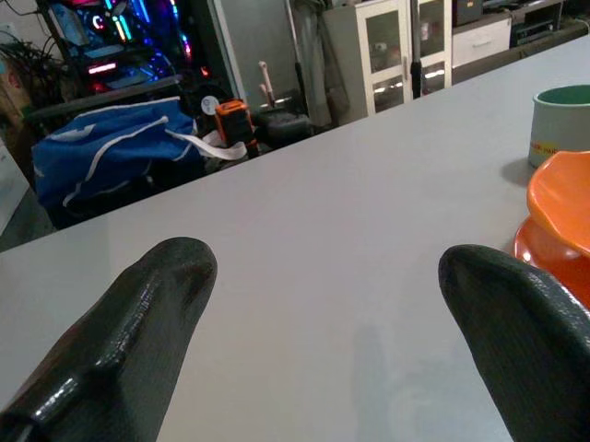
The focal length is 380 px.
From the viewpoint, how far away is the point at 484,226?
14.31 inches

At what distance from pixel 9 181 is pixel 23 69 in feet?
1.54

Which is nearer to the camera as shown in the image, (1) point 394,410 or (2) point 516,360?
(2) point 516,360

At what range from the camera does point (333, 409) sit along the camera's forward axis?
0.777 ft

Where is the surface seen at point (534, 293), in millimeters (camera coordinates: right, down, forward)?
(43, 13, 68)

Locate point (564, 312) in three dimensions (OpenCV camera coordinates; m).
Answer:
(0.045, 0.015, 0.063)

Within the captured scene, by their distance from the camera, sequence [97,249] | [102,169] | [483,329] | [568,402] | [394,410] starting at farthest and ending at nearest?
[102,169]
[97,249]
[394,410]
[483,329]
[568,402]

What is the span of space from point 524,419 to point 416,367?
7.52 inches

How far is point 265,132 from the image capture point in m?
0.78

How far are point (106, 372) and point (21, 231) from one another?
788mm

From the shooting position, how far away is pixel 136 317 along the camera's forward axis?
2.53 inches

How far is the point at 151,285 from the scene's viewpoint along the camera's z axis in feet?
0.23

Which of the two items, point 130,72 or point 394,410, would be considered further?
point 130,72

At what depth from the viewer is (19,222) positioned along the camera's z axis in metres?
0.69

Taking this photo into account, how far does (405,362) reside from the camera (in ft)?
0.84

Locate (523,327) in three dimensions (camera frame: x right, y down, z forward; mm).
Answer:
(41, 20, 68)

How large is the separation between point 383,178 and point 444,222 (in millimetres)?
133

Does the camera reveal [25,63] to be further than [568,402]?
Yes

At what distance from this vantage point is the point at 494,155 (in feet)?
1.59

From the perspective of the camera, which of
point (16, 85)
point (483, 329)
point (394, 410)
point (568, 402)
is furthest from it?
point (16, 85)

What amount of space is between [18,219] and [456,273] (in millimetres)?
826

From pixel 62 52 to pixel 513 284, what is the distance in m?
1.25

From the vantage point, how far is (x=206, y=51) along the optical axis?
1101 mm
